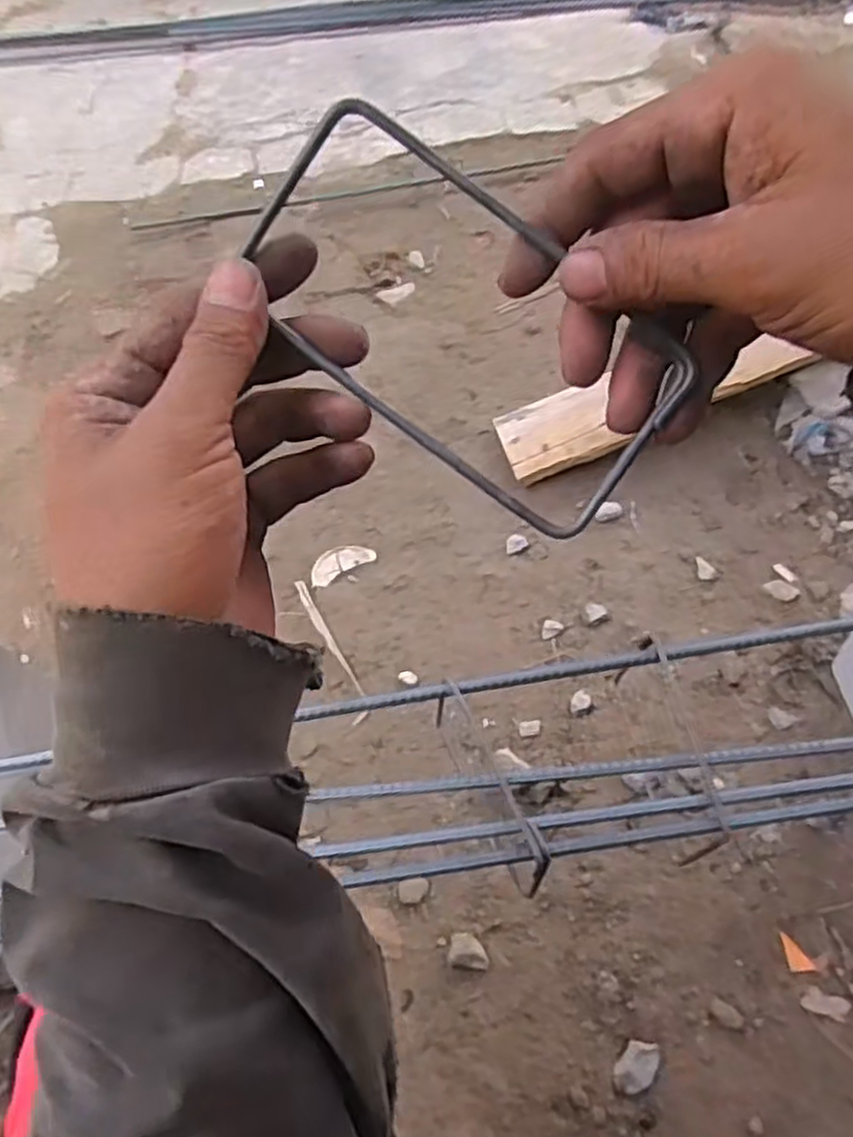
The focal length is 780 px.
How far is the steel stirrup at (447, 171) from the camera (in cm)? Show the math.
Edge pixels: (279, 187), (635, 459)
Actual size ~ 14.2 cm
Apparent size = sqrt((635 - 279)**2 + (459 - 187)**2) = 448 px
Distance from the camera = focal length * actual size / apparent size = 780 * 14.2 / 448 = 24.7 cm
